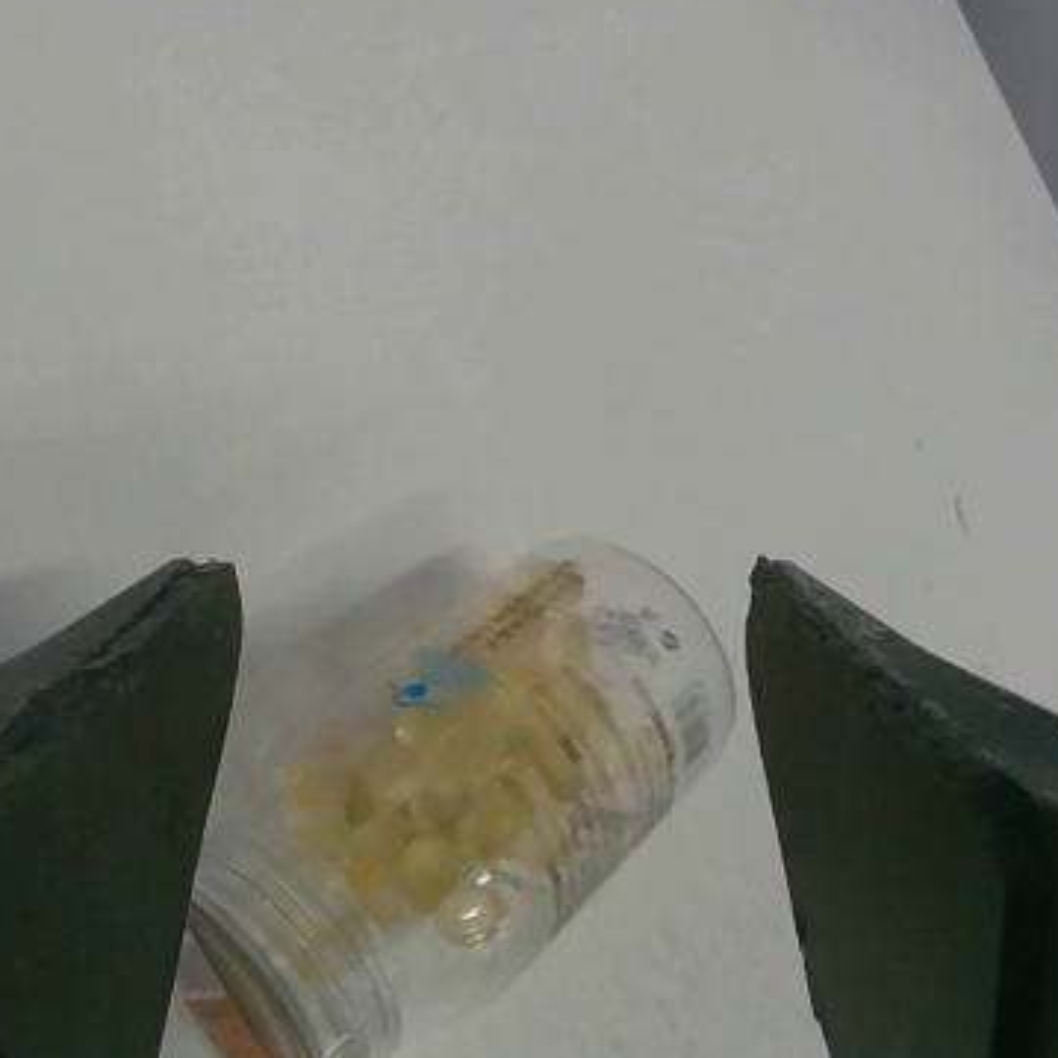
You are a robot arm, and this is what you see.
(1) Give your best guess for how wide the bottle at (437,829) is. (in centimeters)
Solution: Maybe 4.8cm.
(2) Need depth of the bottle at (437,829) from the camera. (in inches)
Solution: Depth: 6.4in.
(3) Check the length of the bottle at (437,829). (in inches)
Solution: It measures roughly 4.1in.
